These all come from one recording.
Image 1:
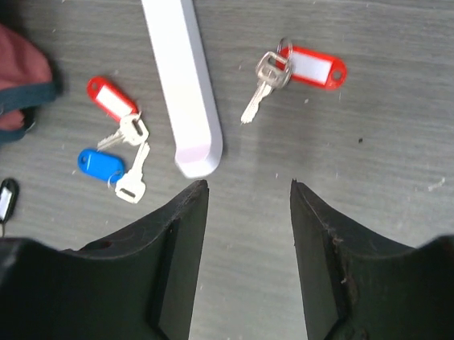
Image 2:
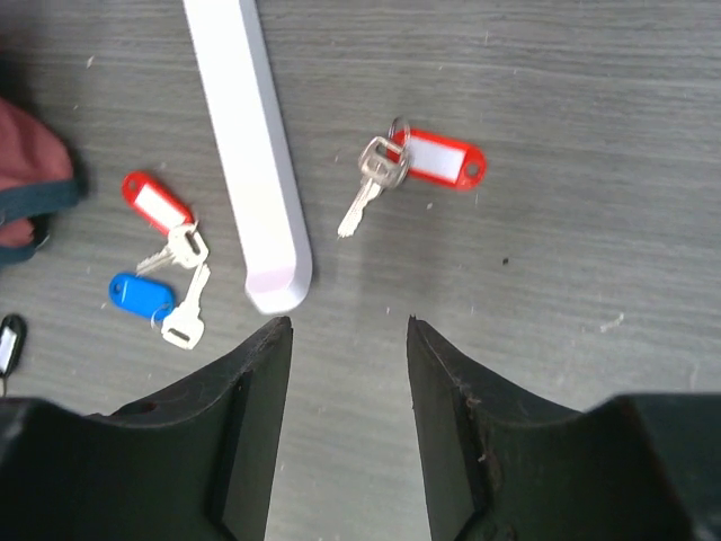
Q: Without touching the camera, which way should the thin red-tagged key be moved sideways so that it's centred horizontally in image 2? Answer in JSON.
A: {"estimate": "right"}
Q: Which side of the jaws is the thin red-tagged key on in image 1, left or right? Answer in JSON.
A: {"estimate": "left"}
